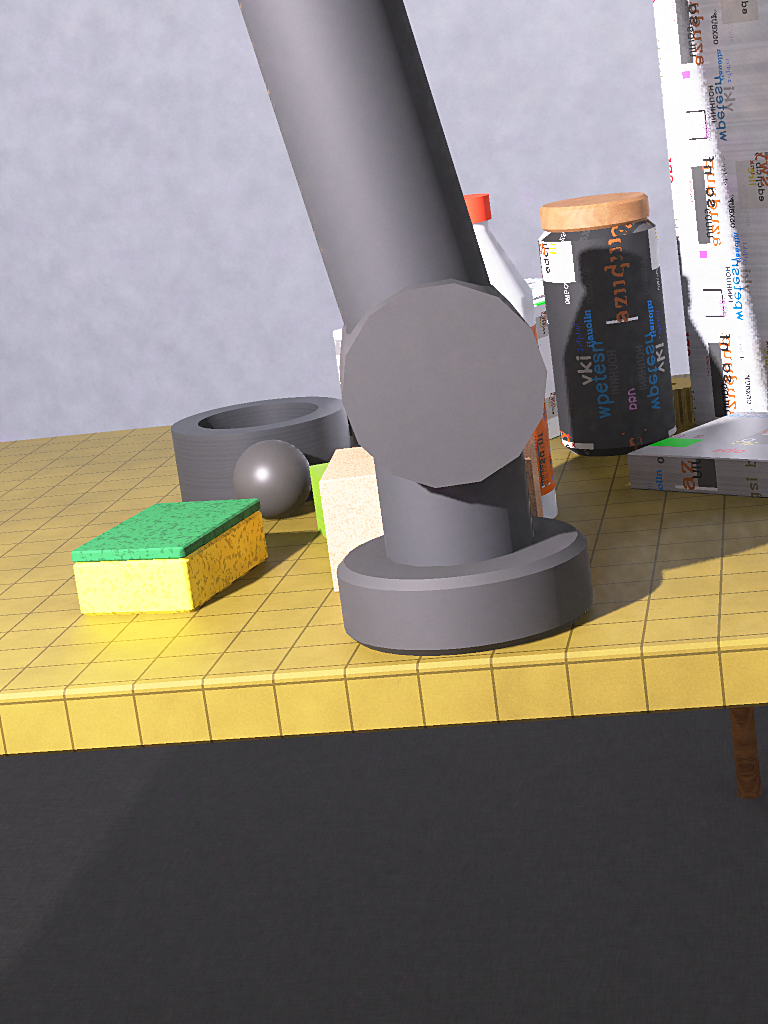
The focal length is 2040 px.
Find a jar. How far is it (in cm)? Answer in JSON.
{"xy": [606, 323], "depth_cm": 121.9}
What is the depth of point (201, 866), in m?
2.42
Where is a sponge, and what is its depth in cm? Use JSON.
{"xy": [169, 557], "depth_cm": 100.9}
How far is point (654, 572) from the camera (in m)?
0.98
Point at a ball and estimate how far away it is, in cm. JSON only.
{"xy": [273, 477], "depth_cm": 117.2}
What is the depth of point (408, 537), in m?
0.91
